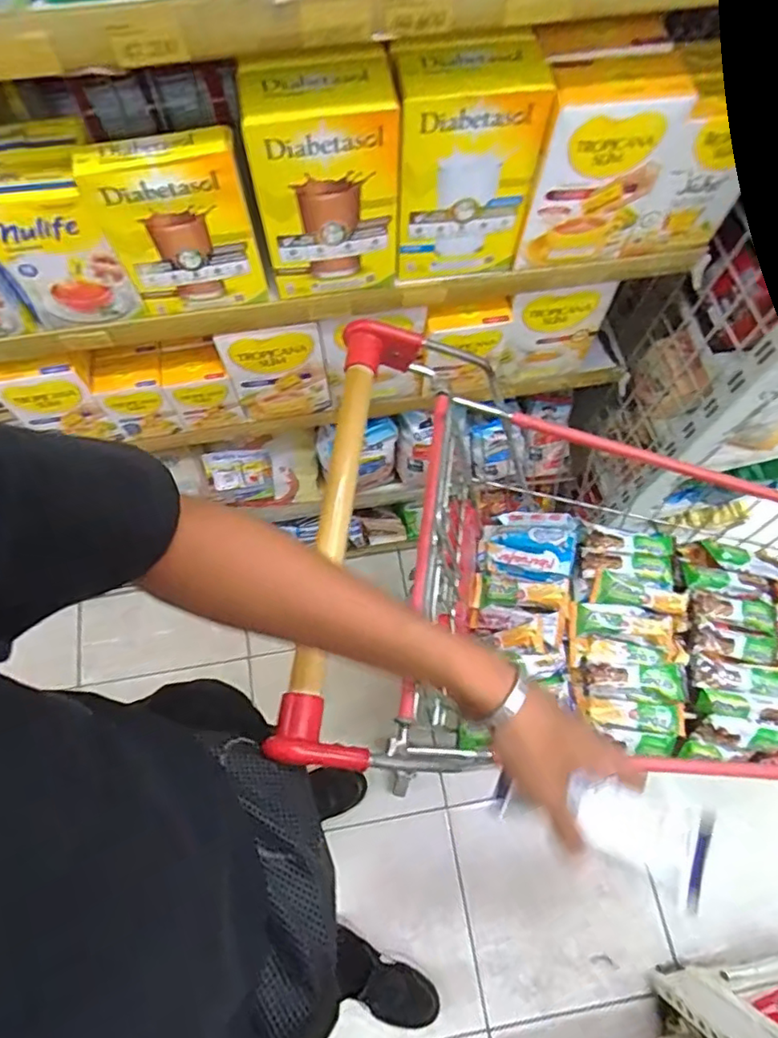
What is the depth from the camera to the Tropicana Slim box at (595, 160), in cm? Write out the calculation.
Edge pixels: (631, 56), (587, 260)
Actual size across the view ≈ 22.2 cm
Size in the image = √((631 - 587)² + (260 - 56)²) = 209 px
Focal length ≈ 580 px
Distance from the camera = focal length × actual size / size in the image = 580 × 22.2 / 209 = 61.6 cm
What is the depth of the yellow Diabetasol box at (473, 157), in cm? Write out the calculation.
Edge pixels: (472, 37), (479, 272)
Actual size across the view ≈ 24.7 cm
Size in the image = √((479 - 472)² + (272 - 37)²) = 235 px
Distance from the camera = focal length × actual size / size in the image = 580 × 24.7 / 235 = 61.0 cm
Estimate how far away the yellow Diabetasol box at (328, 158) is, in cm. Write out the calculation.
Edge pixels: (317, 53), (317, 294)
Actual size across the view ≈ 24.8 cm
Size in the image = 294 - 53 = 241 px
Distance from the camera = focal length × actual size / size in the image = 580 × 24.8 / 241 = 59.7 cm
